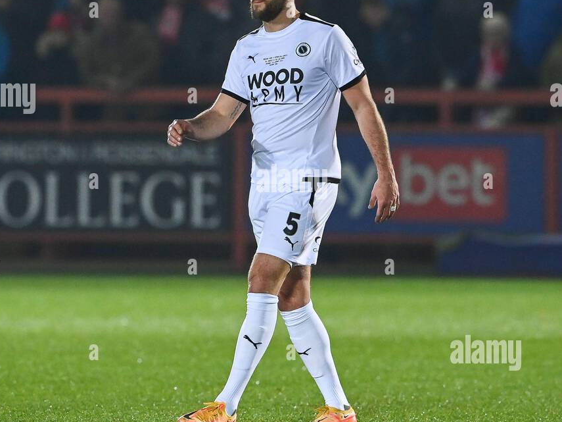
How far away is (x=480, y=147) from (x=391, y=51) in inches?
64.1

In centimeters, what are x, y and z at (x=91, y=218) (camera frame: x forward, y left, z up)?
(1473, 190, -8)

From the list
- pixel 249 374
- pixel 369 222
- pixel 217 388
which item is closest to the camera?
pixel 249 374

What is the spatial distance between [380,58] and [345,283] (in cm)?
290

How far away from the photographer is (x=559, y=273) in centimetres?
1439

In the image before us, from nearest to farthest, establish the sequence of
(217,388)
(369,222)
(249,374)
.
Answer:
(249,374), (217,388), (369,222)

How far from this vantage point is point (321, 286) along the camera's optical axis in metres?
13.7

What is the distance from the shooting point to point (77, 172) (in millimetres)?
14719

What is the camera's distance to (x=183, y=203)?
48.3ft

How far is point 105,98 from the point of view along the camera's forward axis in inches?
614

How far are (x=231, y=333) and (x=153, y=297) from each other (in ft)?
8.10

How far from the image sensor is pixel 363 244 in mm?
15572

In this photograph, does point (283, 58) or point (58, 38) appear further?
point (58, 38)

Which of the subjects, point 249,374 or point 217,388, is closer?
point 249,374

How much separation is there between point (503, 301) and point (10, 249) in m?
5.66

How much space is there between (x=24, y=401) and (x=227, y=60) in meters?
8.70

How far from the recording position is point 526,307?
468 inches

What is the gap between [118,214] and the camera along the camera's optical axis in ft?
48.3

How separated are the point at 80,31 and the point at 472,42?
4.34 metres

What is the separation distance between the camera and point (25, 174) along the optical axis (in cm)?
1473

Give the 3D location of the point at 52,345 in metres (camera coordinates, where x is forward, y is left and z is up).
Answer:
(9.67, 1.51, -0.88)

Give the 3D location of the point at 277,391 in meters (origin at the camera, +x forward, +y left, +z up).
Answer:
(7.85, 0.02, -0.96)

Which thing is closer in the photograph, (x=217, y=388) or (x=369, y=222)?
(x=217, y=388)
